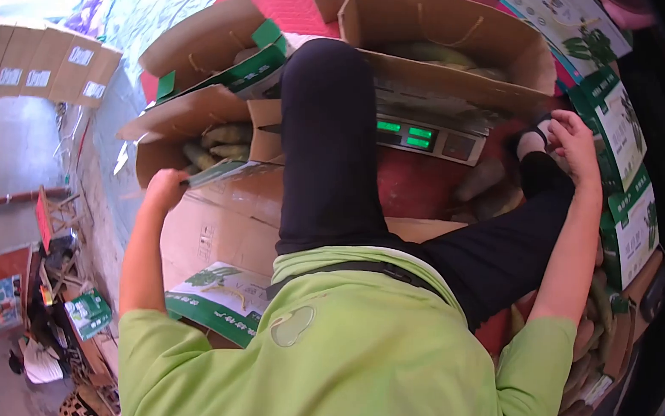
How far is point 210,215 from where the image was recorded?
810mm

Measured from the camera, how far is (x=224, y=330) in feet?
1.508

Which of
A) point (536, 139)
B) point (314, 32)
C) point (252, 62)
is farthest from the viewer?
point (314, 32)

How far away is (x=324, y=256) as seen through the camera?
14.58 inches

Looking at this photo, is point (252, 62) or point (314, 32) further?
point (314, 32)

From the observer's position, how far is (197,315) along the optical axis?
1.527ft

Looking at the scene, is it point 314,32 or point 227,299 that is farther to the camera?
point 314,32

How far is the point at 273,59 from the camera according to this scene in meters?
0.425

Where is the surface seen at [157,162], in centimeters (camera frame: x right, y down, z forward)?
(-48.3, -13.5, 60.5)

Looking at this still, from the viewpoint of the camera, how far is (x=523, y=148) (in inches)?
19.89

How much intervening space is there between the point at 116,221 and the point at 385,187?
1.221 m

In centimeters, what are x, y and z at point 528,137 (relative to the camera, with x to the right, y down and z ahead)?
(49.8, -18.4, 50.4)

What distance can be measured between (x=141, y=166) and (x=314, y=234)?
53.5 centimetres

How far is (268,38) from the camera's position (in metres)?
0.472

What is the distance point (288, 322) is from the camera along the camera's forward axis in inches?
9.25

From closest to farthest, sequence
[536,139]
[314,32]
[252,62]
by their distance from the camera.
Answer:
[252,62], [536,139], [314,32]

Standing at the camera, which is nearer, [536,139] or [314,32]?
[536,139]

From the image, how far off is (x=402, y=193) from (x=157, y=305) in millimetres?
641

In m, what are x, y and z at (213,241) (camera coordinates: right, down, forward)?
(-0.404, 0.110, 0.821)

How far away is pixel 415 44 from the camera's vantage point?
0.473 metres

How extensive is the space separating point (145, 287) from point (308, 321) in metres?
0.235

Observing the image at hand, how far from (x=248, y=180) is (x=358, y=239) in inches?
19.50

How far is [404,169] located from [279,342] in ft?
1.940
